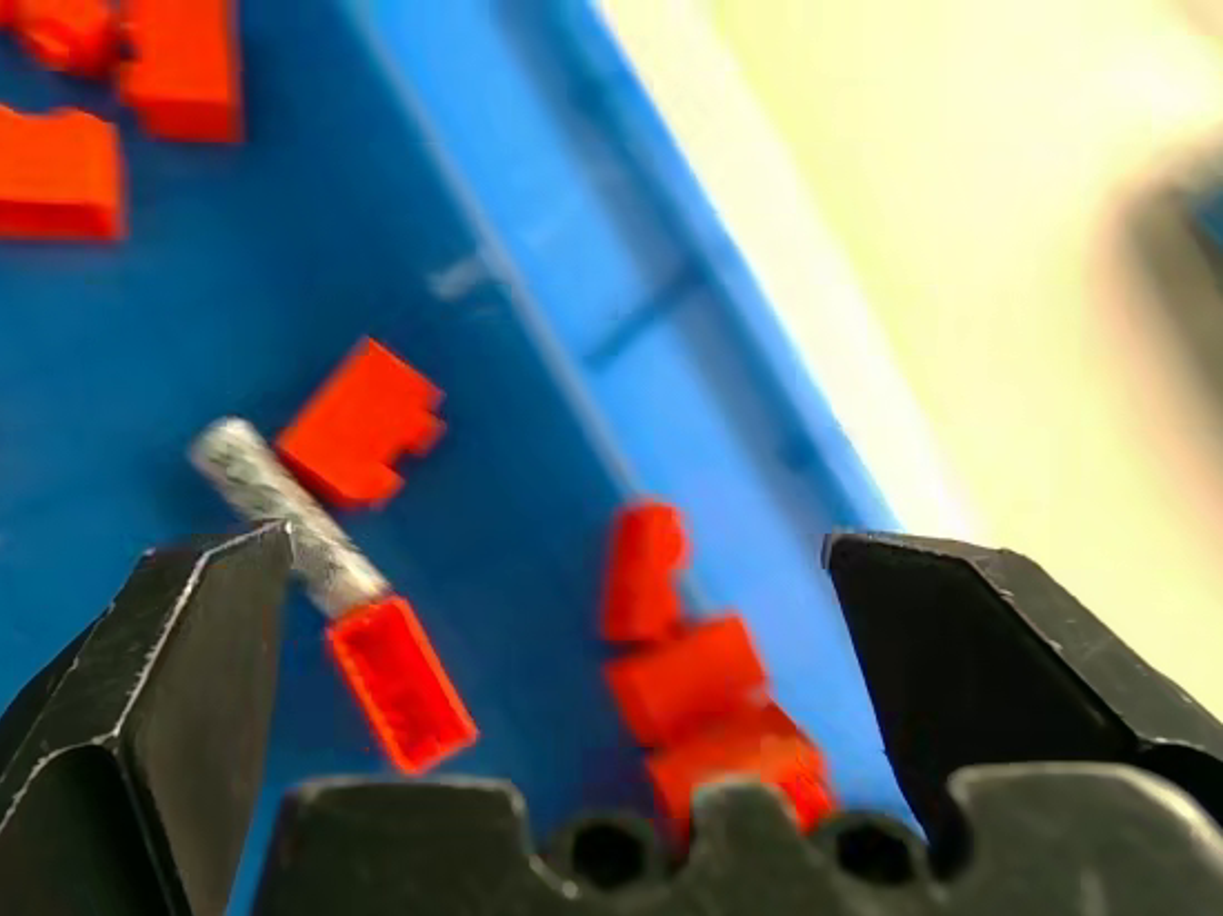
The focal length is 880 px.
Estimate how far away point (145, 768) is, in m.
0.061
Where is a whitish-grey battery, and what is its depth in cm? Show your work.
Location: (232, 454)
Edge pixels: (208, 427), (361, 603)
Span in the image = √((361 − 208)² + (603 − 427)²) = 233 px
Physical span ≈ 4.7 cm
Distance = focal length × physical span / span in the image = 880 × 4.7 / 233 = 17.8 cm
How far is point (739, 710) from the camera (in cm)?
19.5
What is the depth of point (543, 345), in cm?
21.1
